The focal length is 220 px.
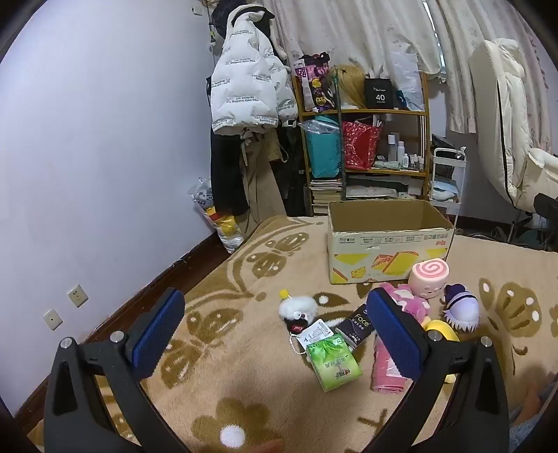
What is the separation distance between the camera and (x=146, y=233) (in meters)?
1.01

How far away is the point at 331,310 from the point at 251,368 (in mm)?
164

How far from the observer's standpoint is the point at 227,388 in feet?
0.78

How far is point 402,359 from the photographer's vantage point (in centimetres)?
6.1

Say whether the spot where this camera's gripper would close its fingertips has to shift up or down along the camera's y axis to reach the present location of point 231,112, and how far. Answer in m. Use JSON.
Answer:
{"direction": "up", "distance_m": 0.501}

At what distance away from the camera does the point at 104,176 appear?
2.481ft

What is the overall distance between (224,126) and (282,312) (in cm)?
76.3

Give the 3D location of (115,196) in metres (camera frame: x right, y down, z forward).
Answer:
(-0.774, -0.148, 0.825)

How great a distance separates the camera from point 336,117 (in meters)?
0.98

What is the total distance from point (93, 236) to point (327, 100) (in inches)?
53.33

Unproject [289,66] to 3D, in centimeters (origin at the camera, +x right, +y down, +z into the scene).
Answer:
(8.2, -95.8, 101.5)

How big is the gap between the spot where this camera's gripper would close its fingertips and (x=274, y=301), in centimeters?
26.7

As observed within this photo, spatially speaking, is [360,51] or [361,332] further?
[360,51]

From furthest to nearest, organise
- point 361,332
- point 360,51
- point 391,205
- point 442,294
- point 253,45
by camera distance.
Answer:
point 360,51
point 253,45
point 391,205
point 442,294
point 361,332

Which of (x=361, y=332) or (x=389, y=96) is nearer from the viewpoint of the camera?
(x=361, y=332)

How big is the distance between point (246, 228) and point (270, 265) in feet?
2.67

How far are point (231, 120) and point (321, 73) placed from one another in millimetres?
553

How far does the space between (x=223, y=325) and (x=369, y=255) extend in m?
0.29

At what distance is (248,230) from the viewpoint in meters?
1.29

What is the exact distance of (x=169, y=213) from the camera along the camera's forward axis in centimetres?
110.8

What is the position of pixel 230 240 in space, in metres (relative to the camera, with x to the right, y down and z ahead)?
(-0.282, 0.082, 1.306)

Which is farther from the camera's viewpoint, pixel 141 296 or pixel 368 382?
pixel 141 296

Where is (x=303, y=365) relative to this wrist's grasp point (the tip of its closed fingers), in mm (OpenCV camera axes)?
(40, 164, 131)

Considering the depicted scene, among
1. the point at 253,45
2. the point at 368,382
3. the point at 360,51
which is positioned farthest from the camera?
the point at 360,51

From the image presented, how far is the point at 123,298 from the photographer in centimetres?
89.2

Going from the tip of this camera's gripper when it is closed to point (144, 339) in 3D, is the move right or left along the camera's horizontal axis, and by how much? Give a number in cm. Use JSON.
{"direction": "left", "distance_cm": 4.8}

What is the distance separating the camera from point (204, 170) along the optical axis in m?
1.27
